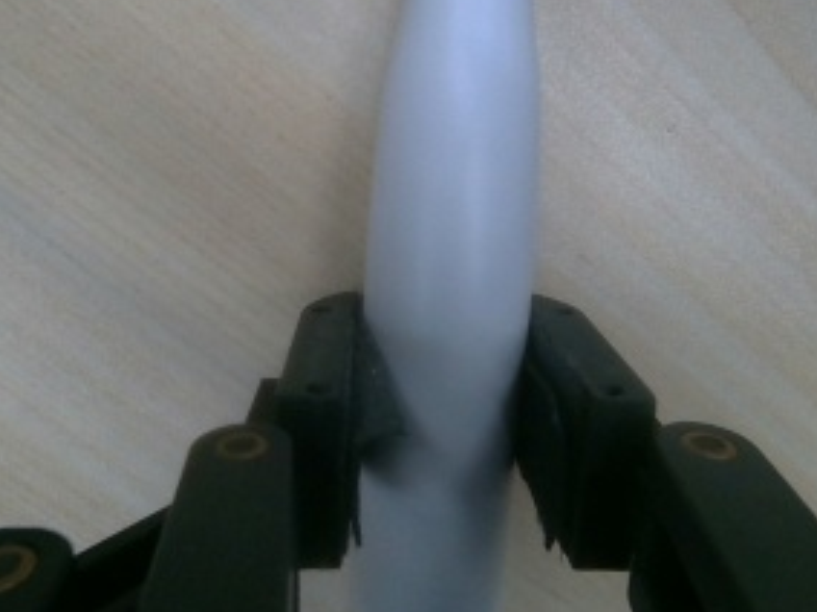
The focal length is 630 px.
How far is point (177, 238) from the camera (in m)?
0.11
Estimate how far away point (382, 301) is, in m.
0.09
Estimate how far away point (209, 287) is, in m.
0.11
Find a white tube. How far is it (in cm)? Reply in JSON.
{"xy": [457, 165], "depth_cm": 8.0}
